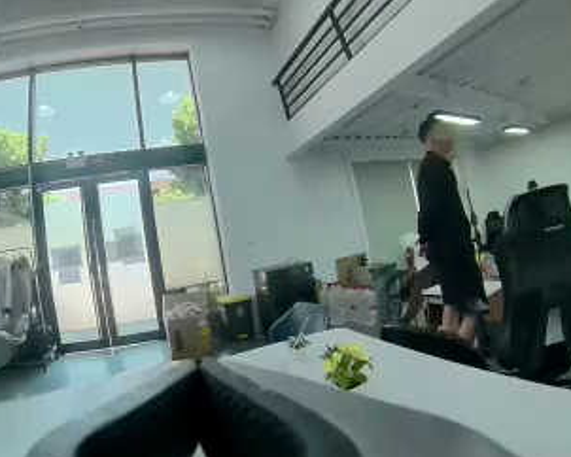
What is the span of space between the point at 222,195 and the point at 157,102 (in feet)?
5.650

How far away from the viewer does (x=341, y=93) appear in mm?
2896

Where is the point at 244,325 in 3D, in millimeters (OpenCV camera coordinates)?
(-449, 1164, 3299)

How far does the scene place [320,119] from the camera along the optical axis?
329.5cm

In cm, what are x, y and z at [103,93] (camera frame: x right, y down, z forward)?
(-252.3, -199.7, 328.1)

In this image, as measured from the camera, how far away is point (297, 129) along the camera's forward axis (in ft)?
12.297

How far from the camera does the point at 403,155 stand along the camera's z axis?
513.9 centimetres

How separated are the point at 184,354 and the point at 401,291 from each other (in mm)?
2931

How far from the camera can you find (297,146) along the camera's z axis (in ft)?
12.607

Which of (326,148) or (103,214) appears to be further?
(326,148)

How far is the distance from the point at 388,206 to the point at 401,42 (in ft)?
9.975

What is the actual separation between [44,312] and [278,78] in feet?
15.255

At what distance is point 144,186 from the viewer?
11.301ft

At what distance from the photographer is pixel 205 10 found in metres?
3.380

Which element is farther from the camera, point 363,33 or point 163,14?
point 163,14

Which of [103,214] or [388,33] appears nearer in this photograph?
[388,33]

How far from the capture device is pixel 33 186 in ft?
8.920
